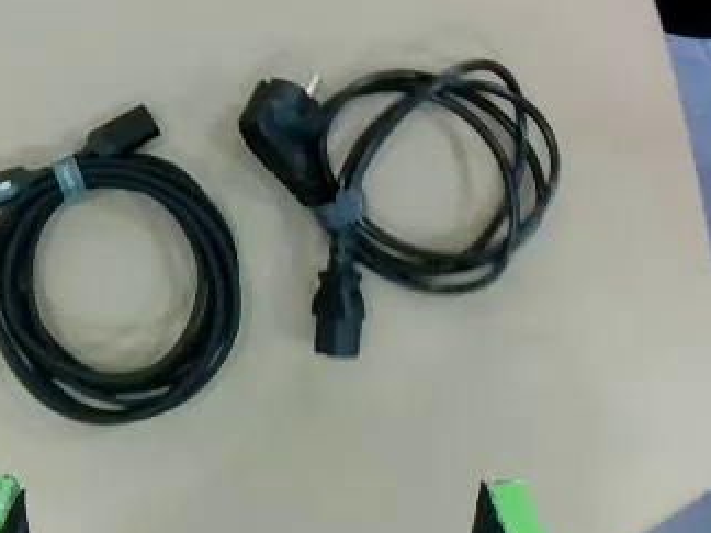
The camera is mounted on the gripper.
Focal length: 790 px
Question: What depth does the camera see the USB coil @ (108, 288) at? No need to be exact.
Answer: 37 cm

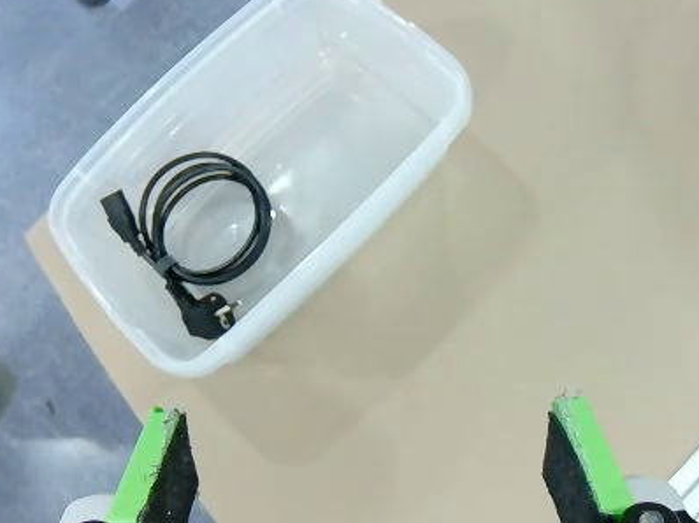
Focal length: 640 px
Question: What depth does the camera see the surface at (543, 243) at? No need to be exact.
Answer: 55 cm

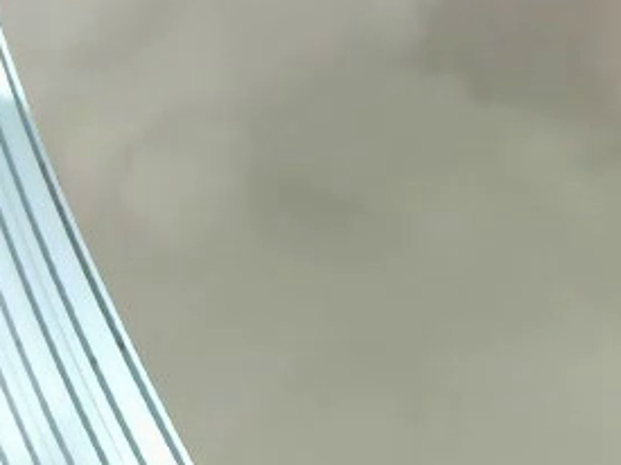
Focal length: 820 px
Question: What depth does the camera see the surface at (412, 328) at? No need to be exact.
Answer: 51 cm

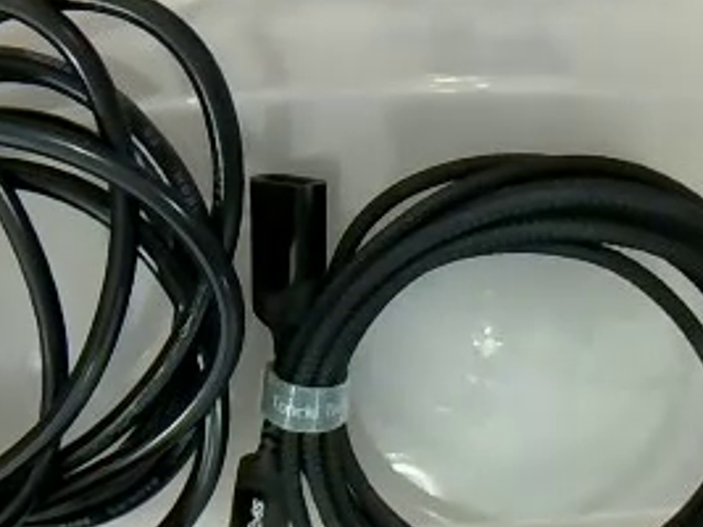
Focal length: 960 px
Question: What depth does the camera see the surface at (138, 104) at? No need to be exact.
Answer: 21 cm

